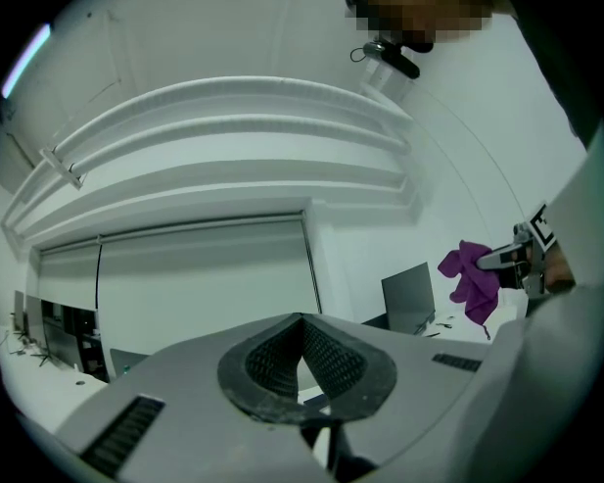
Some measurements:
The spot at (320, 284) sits 89.7 cm from the camera.
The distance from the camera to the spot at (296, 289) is 91.3 cm.
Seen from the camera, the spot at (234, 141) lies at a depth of 80.4 cm.
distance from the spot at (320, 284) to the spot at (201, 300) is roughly 74.0 cm
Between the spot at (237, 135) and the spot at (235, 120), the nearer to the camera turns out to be the spot at (235, 120).
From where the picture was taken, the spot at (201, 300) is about 75.1 cm away.
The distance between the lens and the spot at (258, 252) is 93.5 cm.
